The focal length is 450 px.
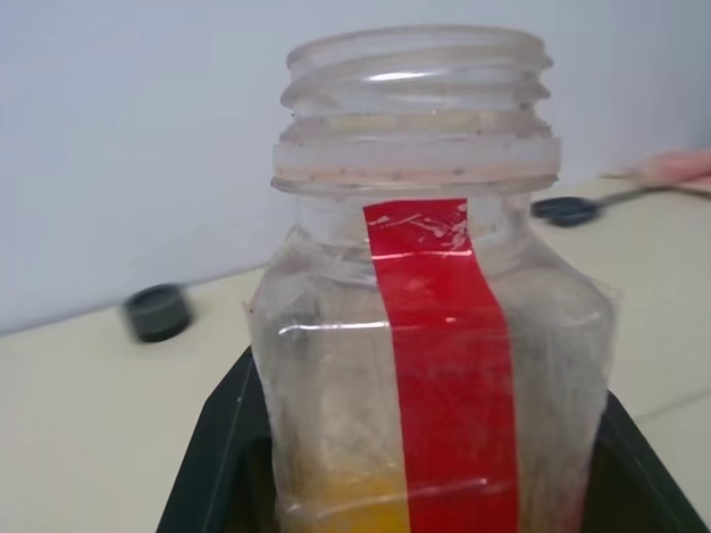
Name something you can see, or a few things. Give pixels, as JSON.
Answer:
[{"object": "red strip", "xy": [443, 372]}]

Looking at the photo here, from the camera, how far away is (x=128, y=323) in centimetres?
39.1

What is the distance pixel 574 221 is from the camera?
44.6cm

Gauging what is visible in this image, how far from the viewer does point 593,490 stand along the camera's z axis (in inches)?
2.65

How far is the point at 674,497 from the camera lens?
0.058 metres

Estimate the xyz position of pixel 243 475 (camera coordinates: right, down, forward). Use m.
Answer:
(-0.015, 0.028, 0.059)

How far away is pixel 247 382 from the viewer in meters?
0.071

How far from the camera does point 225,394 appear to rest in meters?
0.070

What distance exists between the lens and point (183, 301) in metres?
0.403

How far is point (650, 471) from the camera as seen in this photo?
2.40 inches
